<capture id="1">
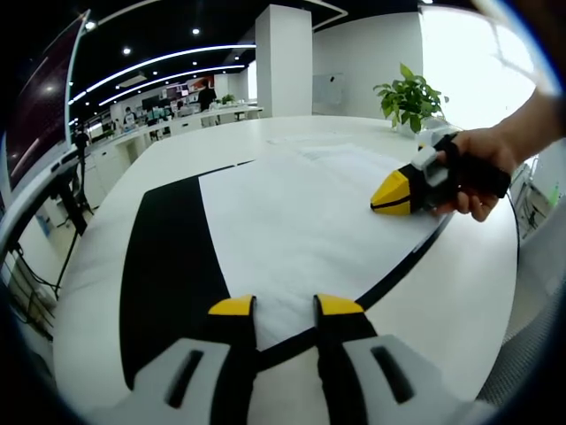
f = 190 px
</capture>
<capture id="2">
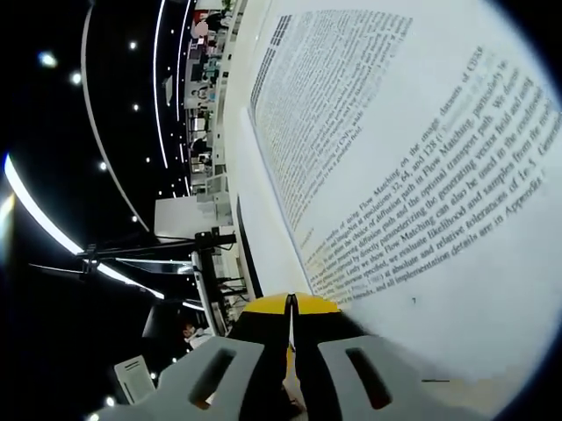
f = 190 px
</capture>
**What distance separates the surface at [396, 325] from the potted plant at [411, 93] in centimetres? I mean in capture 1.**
96.0 centimeters.

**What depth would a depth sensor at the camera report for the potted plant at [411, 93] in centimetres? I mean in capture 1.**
58.8 centimeters.

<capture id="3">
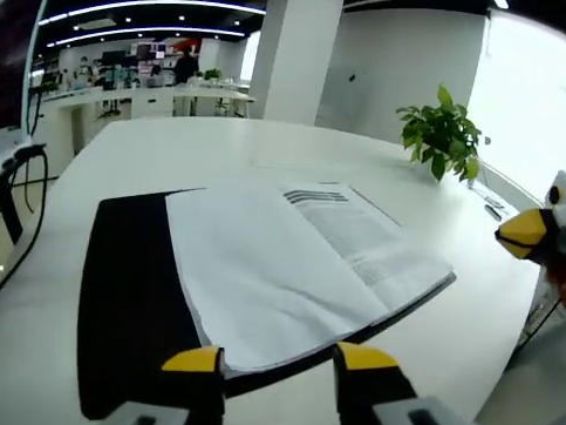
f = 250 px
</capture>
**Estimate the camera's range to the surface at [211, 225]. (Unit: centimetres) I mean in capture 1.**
19.5 centimeters.

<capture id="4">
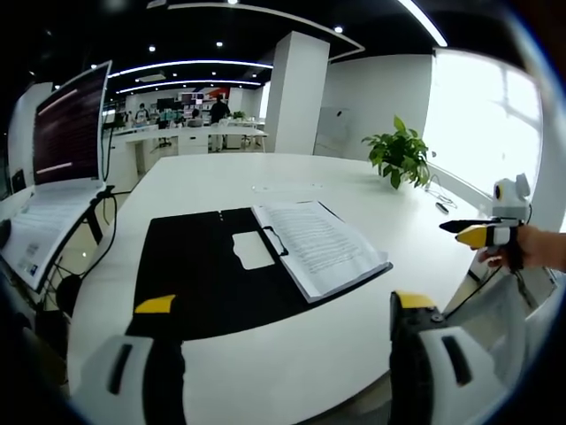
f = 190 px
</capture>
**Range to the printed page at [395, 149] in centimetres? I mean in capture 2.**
5.7 centimeters.

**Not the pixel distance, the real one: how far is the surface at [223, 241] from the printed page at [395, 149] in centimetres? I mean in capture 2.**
61.0 centimeters.

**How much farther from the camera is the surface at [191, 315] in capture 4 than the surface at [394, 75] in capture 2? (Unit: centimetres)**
16.5 centimeters.

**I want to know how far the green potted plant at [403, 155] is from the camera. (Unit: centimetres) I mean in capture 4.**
75.4 centimeters.

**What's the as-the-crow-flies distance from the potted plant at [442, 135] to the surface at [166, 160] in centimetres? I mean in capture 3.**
90.9 centimeters.

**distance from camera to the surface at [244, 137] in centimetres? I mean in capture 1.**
54.2 centimeters.

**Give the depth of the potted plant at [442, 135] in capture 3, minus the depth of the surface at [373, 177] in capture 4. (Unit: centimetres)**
-29.3 centimeters.

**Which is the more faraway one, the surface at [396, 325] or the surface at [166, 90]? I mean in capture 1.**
The surface at [166, 90].

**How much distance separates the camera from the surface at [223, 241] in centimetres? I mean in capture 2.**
59.7 centimeters.

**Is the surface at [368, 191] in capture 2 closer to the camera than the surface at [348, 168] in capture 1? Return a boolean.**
True

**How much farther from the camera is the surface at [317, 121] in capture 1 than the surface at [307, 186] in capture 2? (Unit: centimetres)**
69.9 centimeters.

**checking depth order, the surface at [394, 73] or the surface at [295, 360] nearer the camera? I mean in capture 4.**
The surface at [295, 360].

